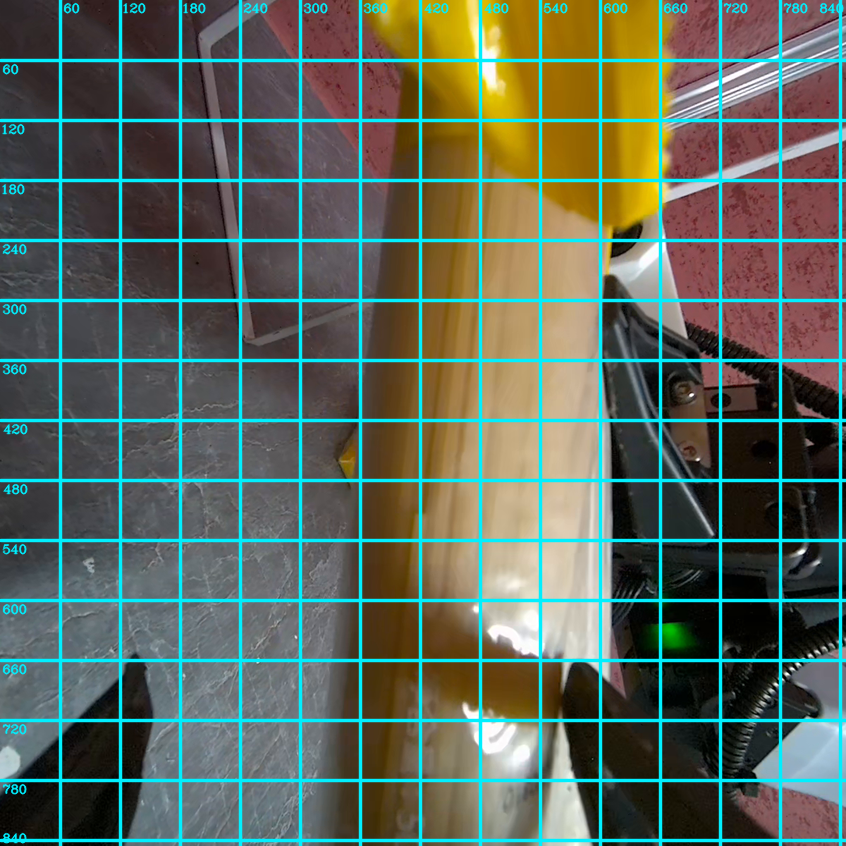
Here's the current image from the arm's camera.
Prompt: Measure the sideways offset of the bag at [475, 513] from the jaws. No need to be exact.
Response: 0.02 metres to the right, more or less.

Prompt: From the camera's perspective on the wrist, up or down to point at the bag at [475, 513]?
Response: The gripper should go up.

